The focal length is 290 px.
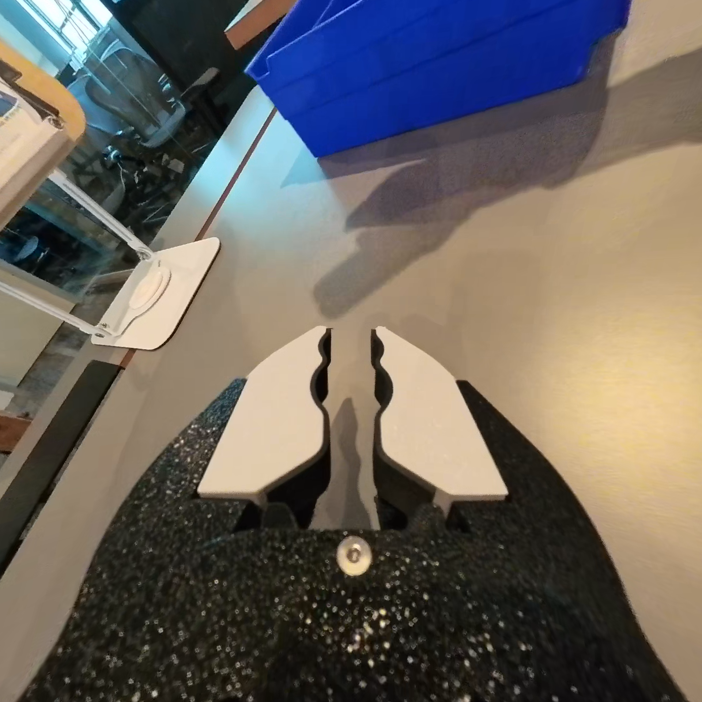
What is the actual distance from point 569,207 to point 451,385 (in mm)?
159

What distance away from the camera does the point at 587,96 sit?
205 millimetres

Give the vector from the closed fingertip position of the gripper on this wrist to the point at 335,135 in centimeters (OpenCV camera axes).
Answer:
(-1.7, -22.5, 17.6)

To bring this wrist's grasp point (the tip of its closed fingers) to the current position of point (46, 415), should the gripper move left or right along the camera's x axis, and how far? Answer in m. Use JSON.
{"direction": "left", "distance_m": 0.413}

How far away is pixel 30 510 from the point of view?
1.009 feet

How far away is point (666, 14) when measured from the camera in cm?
20.3

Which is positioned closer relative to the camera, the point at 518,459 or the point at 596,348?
the point at 518,459

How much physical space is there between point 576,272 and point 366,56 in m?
0.238

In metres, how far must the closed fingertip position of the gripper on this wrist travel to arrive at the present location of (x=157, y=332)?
0.307

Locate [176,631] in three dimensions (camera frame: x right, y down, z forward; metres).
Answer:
(-0.025, 0.040, 0.041)

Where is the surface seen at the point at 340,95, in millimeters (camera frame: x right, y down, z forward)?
(-9, -238, 275)

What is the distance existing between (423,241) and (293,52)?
0.672 feet

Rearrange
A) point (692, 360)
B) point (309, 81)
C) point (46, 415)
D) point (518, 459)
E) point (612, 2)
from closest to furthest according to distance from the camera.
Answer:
point (518, 459), point (692, 360), point (612, 2), point (309, 81), point (46, 415)

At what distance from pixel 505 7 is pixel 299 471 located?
0.959ft

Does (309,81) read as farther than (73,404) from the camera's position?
No

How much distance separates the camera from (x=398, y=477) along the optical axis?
6.9 centimetres

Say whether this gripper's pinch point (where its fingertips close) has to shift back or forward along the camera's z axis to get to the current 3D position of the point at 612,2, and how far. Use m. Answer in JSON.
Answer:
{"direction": "forward", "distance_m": 0.027}

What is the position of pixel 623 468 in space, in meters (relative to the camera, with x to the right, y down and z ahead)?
(0.106, 0.046, 0.114)

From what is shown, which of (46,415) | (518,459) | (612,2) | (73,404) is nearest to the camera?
(518,459)

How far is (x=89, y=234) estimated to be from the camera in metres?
2.918

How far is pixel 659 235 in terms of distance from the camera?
14.5cm

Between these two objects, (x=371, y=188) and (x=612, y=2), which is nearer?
(x=612, y=2)

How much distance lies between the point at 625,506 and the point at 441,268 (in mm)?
149

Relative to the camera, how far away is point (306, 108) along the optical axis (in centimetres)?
29.9

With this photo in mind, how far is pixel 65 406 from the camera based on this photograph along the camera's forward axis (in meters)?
0.383

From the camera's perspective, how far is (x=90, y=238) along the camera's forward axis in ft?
9.732

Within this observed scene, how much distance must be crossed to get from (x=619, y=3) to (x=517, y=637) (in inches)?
12.07
